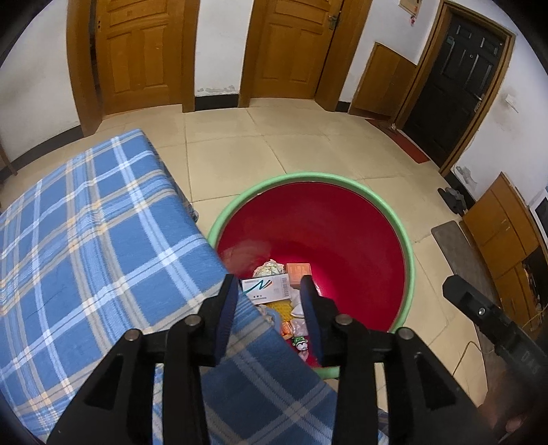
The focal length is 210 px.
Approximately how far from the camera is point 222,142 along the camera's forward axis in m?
1.194

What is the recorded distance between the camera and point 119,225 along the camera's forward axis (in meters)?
0.162

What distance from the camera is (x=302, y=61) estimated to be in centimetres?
152.9

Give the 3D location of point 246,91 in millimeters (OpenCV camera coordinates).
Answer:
(-204, -1087, 1445)

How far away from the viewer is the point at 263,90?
1.674 m

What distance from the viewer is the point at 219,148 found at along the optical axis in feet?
3.799

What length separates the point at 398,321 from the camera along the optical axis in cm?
18.1

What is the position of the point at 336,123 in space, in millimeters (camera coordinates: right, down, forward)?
(578, -918, 1662)

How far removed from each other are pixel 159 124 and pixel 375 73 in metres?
2.045

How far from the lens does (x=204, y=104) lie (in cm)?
139.4

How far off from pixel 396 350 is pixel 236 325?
10.7 cm

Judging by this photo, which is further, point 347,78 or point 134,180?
point 347,78

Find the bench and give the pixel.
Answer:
(86, 246)

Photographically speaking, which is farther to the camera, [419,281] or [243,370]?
[419,281]

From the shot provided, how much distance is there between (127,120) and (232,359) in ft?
6.139

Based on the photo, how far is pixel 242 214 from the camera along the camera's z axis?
261mm

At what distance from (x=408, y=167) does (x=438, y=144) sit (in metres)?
0.836

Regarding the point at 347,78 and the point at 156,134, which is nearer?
the point at 156,134
